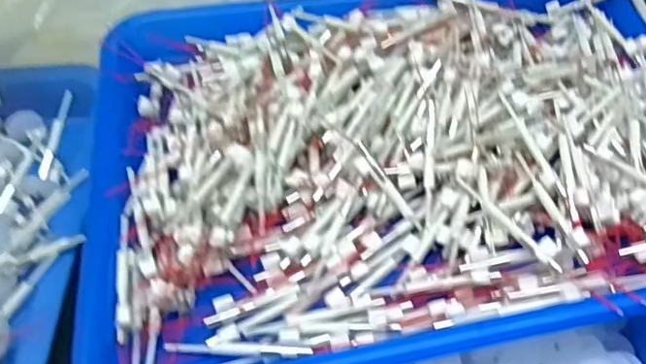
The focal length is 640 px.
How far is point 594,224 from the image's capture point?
0.293 m

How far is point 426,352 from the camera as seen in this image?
0.914ft

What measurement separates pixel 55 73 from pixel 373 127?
0.212 metres

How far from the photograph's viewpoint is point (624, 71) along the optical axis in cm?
35.3

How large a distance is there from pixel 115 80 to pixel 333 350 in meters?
0.198

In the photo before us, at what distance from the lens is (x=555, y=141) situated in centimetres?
30.8

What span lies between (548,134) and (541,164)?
0.018 meters

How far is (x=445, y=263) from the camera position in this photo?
29.9 cm

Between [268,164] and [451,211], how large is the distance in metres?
0.093

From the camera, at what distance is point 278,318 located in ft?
0.967

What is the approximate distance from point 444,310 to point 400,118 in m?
0.107

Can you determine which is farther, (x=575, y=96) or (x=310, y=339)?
(x=575, y=96)

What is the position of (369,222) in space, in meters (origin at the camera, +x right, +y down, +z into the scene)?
(0.024, 0.020, 0.313)

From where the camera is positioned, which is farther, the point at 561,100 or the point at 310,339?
the point at 561,100

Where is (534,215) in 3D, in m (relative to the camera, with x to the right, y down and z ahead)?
(0.107, 0.017, 0.308)

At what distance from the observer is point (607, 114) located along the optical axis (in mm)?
315

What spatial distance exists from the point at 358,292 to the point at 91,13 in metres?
0.248

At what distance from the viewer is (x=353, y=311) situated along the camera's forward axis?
287 millimetres

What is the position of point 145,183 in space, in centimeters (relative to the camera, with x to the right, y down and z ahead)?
(-8.5, 0.1, 32.6)

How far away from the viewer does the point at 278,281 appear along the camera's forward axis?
304mm
